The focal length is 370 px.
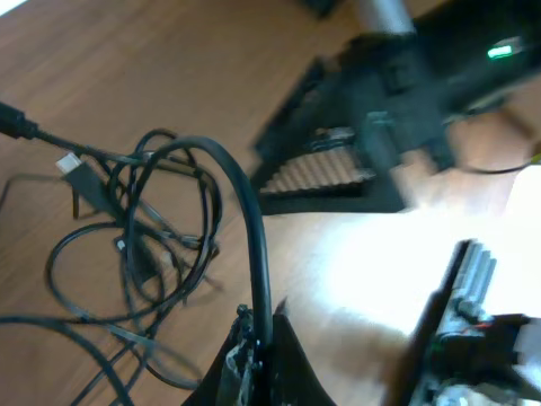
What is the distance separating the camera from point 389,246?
566 mm

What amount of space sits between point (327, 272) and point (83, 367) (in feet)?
1.050

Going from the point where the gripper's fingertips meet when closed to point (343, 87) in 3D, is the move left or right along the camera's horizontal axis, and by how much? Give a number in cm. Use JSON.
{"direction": "right", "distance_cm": 3.0}

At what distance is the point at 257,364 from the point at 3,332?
1.412 feet

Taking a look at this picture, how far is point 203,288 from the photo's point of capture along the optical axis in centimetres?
45.9

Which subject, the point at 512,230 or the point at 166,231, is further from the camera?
the point at 512,230

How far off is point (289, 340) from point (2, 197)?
465mm

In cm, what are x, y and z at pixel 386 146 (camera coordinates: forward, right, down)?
(15.3, 4.8, -2.4)

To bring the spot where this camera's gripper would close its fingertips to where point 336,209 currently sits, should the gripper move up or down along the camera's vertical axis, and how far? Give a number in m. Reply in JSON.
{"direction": "up", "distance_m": 0.031}

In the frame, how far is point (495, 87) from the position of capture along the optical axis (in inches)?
6.89

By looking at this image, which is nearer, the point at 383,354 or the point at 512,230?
the point at 383,354

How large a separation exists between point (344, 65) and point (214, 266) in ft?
1.199

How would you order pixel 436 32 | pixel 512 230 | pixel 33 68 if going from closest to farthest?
pixel 436 32
pixel 33 68
pixel 512 230

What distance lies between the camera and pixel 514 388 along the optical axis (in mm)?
391

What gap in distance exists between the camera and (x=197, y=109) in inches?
21.00

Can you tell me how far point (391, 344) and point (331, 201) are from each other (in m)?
0.425

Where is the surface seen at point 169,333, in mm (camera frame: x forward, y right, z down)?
(430, -119, 154)

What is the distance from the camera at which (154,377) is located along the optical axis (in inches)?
16.22

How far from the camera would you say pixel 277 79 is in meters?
0.597

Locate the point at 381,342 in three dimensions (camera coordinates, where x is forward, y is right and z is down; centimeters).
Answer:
(51.3, 15.6, 19.6)

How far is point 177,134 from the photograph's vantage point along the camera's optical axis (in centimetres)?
51.2

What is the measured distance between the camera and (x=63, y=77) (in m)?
0.486

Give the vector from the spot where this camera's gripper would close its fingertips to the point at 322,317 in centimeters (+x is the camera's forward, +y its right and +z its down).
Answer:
(40.1, 7.2, 12.2)

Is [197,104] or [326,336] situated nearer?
[326,336]

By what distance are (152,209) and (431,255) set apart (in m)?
0.432

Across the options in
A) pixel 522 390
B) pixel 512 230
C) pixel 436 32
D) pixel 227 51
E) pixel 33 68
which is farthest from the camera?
pixel 512 230

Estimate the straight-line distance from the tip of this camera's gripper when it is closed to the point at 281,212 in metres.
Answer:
0.092
